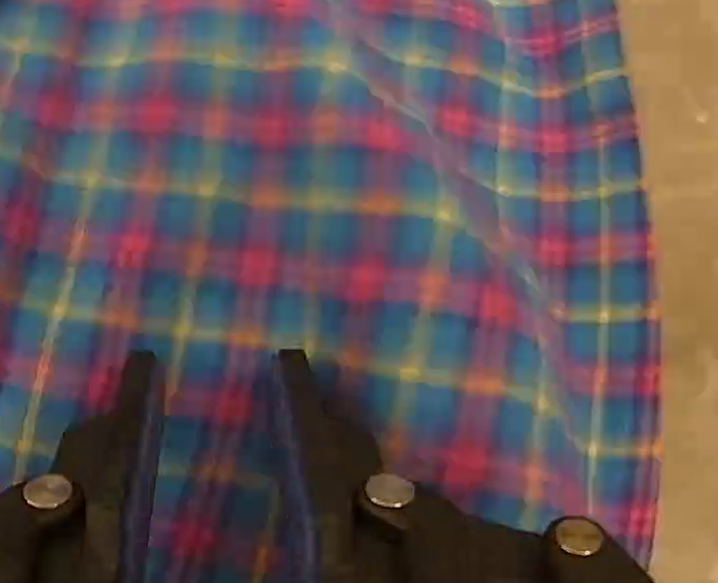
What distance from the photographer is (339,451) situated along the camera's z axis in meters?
0.092

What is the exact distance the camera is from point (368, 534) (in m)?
0.077

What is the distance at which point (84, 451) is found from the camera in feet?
0.271

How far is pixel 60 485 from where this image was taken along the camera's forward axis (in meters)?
0.072

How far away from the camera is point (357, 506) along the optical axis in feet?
0.258

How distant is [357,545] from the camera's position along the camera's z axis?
7.5cm

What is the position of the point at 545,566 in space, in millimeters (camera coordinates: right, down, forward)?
(26, 35, 74)

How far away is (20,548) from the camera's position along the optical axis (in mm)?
62

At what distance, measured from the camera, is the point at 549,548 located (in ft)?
0.246

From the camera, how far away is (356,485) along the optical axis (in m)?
0.083
